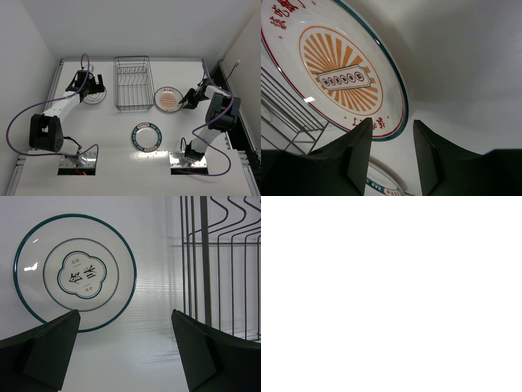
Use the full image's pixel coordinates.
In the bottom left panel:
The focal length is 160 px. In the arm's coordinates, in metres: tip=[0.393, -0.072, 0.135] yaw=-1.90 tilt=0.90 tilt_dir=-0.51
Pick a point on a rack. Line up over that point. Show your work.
Rack: pixel (220, 257)
Where the gripper would land: (112, 306)
Offset right in the picture ≈ 0.210 m
Offset up in the picture ≈ 0.090 m
Picture right, in the arm's axes = (cos(yaw), sin(yaw)) = (cos(-1.90), sin(-1.90)) = (-0.323, -0.946)
Picture up, in the arm's axes = (-sin(yaw), cos(yaw)) = (0.946, -0.323)
Move = offset right · picture right + offset up · picture up = 0.210 · (-0.323, -0.946) + 0.090 · (0.946, -0.323) = (0.017, -0.228) m
Target = tip + move = (0.393, -0.072) + (0.017, -0.228) = (0.410, -0.300) m
Distance to move = √(0.017² + (-0.228)²) = 0.229 m
Lined up already (within 0.02 m)? 0.229 ≥ 0.02, so no
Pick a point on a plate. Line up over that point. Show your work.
Plate: pixel (75, 271)
Where the gripper would land: (112, 306)
Offset right in the picture ≈ -0.057 m
Offset up in the picture ≈ 0.056 m
Picture right, in the arm's axes = (cos(yaw), sin(yaw)) = (cos(-1.90), sin(-1.90)) = (-0.323, -0.946)
Picture up, in the arm's axes = (-sin(yaw), cos(yaw)) = (0.946, -0.323)
Move = offset right · picture right + offset up · picture up = -0.057 · (-0.323, -0.946) + 0.056 · (0.946, -0.323) = (0.071, 0.036) m
Target = tip + move = (0.393, -0.072) + (0.071, 0.036) = (0.464, -0.036) m
Distance to move = √(0.071² + 0.036²) = 0.080 m
Lined up already (within 0.02 m)? 0.080 ≥ 0.02, so no
